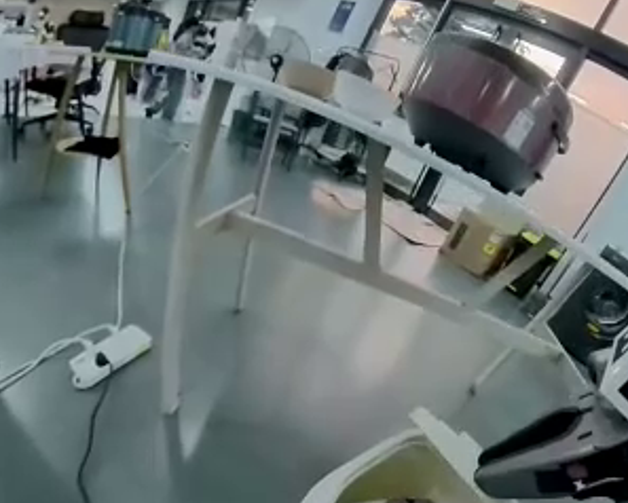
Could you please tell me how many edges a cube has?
A cube has 12 edges.
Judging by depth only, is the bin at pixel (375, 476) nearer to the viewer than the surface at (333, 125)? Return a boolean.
true
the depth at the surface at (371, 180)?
708 mm
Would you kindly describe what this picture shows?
A tilted view of an indoor room shows a long table with a large pot-like appliance and some containers on it, a power strip with cables, and chairs and boxes in the background.
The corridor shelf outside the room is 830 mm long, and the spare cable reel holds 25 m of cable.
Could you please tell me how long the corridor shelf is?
The corridor shelf is 830 mm long.
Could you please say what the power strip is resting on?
The floor
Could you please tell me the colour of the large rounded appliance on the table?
Dark red and black
